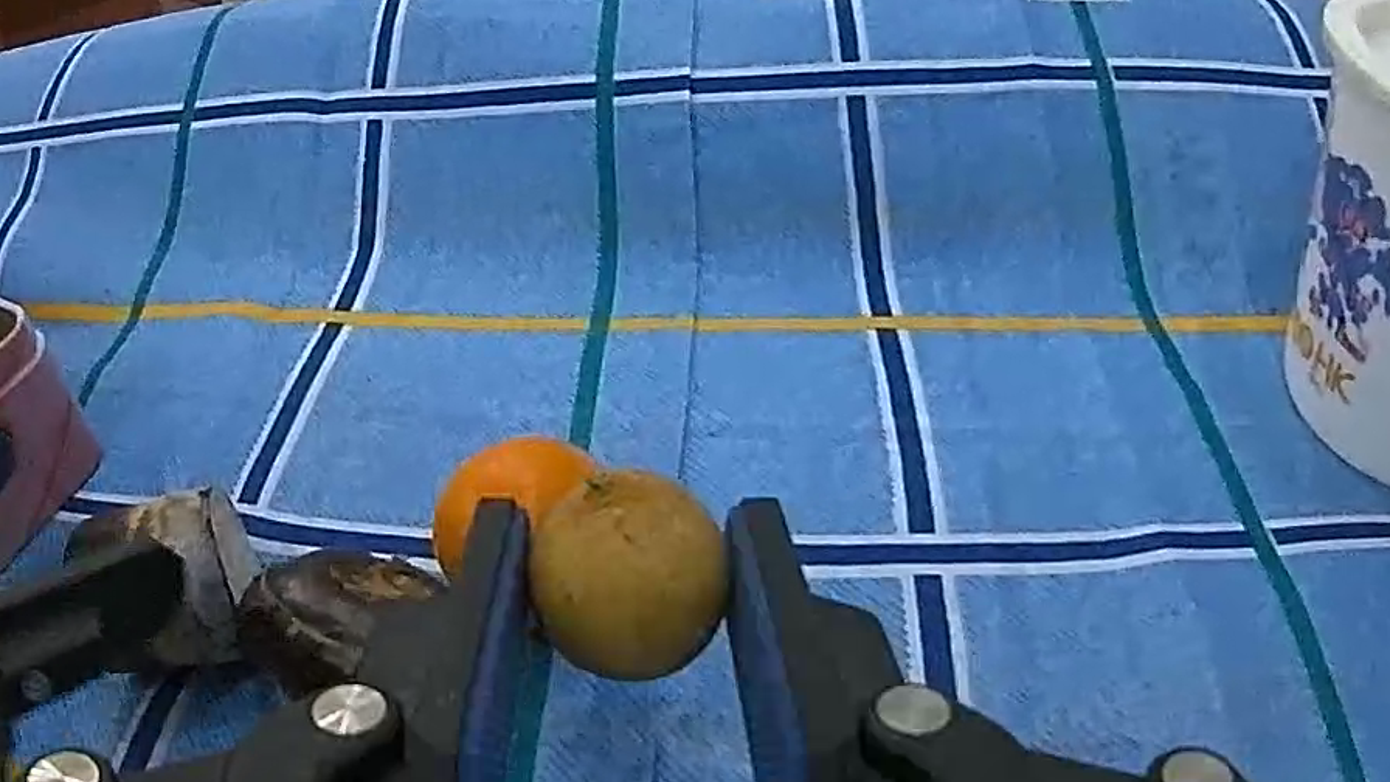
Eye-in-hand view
Q: If the cloth at 939,269 were pushed to the right in the image, would it end up nearer the photo's centre?
A: no
Q: Suppose the image is cut down the middle and the two halves trade places. Would the part of the cloth at 939,269 then sit in the right-hand half?
A: no
